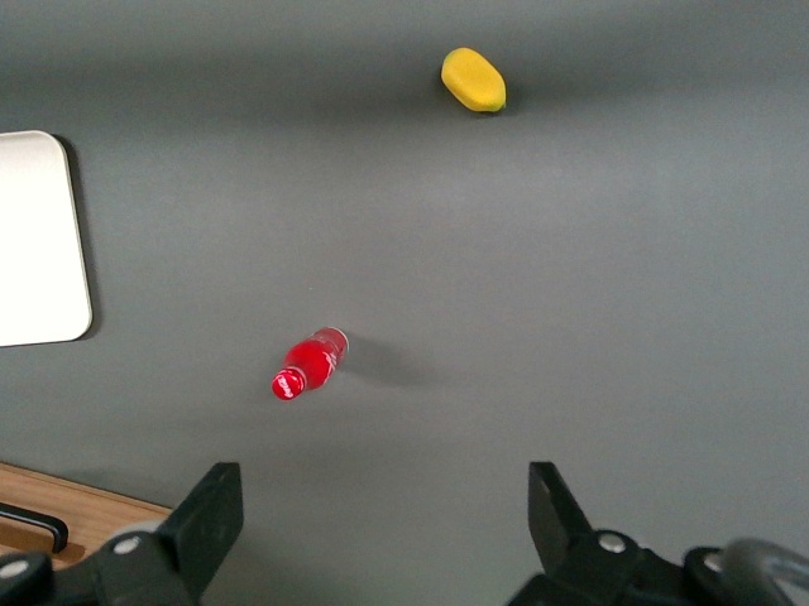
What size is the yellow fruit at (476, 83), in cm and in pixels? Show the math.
Real span ≈ 8.2 cm
Endpoints: (447, 55), (502, 109)
Span in pixels = sqrt((502 - 447)^2 + (109 - 55)^2) = 77 px
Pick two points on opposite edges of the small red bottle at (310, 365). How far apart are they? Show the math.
Real span ≈ 4.9 cm
Endpoints: (292, 347), (325, 380)
Span in pixels = sqrt((325 - 292)^2 + (380 - 347)^2) = 47 px
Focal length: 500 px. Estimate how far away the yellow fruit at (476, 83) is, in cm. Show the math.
Depth = focal length * real span / span in pixels = 500 * 8.2 / 77 = 53.2 cm
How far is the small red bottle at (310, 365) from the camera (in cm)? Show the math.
Depth = focal length * real span / span in pixels = 500 * 4.9 / 47 = 52.1 cm
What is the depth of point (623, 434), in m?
0.636
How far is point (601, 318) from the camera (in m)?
0.612
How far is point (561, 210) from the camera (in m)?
0.594
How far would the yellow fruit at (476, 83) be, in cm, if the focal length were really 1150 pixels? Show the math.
Depth = focal length * real span / span in pixels = 1150 * 8.2 / 77 = 122.5 cm
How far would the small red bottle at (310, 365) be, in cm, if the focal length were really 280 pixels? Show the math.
Depth = focal length * real span / span in pixels = 280 * 4.9 / 47 = 29.2 cm
